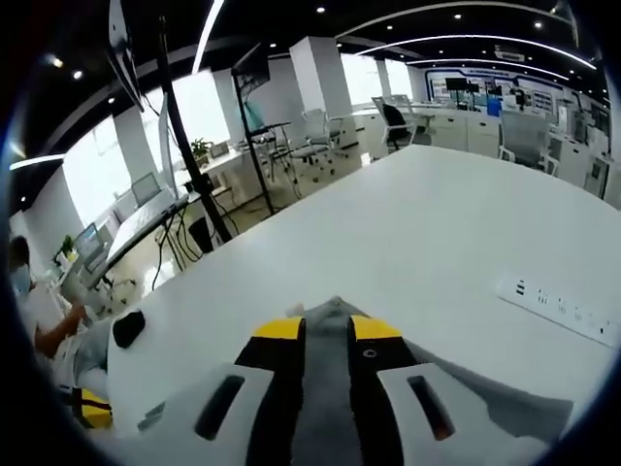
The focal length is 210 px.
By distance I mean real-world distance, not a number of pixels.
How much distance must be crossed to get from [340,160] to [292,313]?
334.6 centimetres

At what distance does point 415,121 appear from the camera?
77.24 inches

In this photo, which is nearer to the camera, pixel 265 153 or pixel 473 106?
pixel 265 153

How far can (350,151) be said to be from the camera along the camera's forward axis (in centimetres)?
373.1

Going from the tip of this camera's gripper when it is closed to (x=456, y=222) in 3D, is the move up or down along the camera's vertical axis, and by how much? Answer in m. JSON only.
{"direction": "up", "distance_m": 0.062}

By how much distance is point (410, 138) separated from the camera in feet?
5.938

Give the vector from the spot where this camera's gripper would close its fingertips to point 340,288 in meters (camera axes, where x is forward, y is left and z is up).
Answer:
(0.128, -0.013, -0.025)

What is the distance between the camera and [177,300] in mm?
289

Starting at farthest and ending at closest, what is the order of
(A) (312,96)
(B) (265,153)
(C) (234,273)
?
(A) (312,96) → (B) (265,153) → (C) (234,273)

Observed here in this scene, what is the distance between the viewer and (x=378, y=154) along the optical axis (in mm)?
3041

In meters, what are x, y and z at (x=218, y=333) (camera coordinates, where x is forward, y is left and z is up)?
(0.224, 0.138, -0.144)

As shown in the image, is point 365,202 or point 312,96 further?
point 312,96

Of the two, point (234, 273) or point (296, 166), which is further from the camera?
point (296, 166)

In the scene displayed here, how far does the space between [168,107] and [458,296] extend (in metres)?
0.745

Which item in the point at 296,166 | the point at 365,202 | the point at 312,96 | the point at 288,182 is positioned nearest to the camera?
the point at 365,202

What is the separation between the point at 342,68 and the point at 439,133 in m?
2.738

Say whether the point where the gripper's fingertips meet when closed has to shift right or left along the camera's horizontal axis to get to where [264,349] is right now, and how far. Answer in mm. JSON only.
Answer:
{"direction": "left", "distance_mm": 36}

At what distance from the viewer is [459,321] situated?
169mm

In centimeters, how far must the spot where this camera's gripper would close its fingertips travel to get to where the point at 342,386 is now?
9.6

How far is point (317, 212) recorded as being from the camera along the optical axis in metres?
0.438

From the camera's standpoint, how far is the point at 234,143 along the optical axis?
12.246 feet

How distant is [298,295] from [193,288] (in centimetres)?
20.8

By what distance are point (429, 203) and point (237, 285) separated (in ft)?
1.267

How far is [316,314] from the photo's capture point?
9.01 inches

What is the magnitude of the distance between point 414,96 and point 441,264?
281.84 inches

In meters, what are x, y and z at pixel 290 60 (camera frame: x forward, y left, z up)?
(3.569, 0.707, 3.849)

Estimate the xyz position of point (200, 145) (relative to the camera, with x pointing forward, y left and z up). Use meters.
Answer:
(2.256, 1.623, 1.096)
